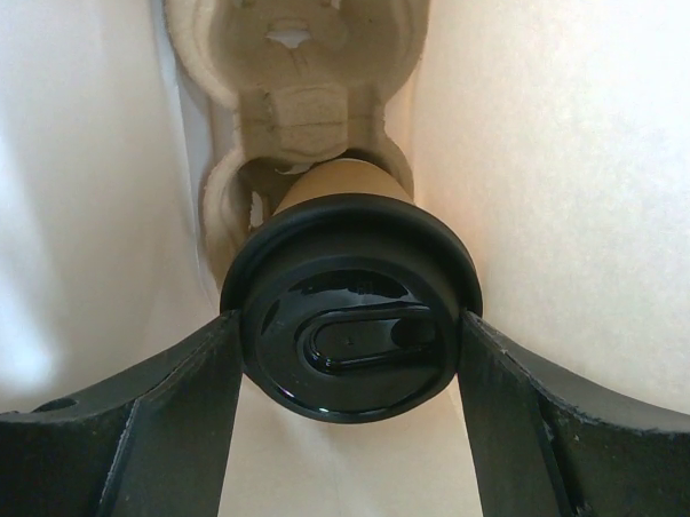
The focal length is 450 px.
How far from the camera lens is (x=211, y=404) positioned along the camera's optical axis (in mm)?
104

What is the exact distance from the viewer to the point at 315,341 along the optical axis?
0.442ft

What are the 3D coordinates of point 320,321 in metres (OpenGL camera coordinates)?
(-0.007, -0.018, -0.130)

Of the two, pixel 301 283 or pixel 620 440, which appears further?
pixel 301 283

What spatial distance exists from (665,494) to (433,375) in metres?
0.088

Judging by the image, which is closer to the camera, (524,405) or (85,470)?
(85,470)

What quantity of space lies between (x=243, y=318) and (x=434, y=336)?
5.7 cm

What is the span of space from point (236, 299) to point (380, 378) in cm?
5.0

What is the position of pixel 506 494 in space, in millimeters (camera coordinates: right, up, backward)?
(33, -48, -90)

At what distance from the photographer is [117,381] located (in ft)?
0.284

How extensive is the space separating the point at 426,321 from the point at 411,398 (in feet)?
0.087

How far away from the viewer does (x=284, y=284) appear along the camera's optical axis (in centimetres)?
12.3

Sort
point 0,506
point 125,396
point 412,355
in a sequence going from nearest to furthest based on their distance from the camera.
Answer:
point 0,506 → point 125,396 → point 412,355

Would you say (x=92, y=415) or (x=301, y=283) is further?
(x=301, y=283)

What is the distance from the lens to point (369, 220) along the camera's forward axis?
0.128 m

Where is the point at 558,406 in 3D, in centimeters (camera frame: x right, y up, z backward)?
(3.3, -2.3, -6.8)

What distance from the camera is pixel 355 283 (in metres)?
0.126

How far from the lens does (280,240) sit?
12.9 cm

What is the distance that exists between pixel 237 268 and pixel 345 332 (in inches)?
1.45

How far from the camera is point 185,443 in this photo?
0.089m

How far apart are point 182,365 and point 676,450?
8.4cm

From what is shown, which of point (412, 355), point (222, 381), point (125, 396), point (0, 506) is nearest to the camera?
point (0, 506)

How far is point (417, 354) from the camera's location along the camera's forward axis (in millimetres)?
135
